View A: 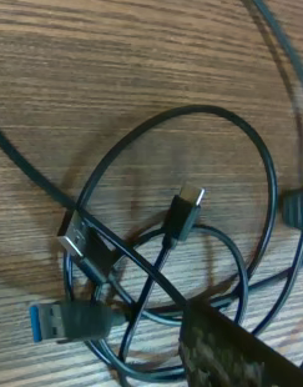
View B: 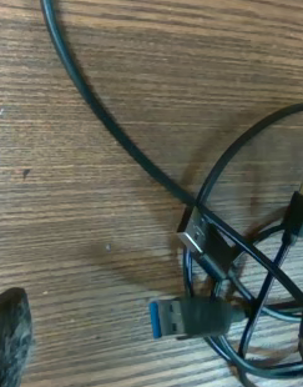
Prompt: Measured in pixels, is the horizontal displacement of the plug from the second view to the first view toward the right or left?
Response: Left

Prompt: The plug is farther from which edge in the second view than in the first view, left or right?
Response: Left

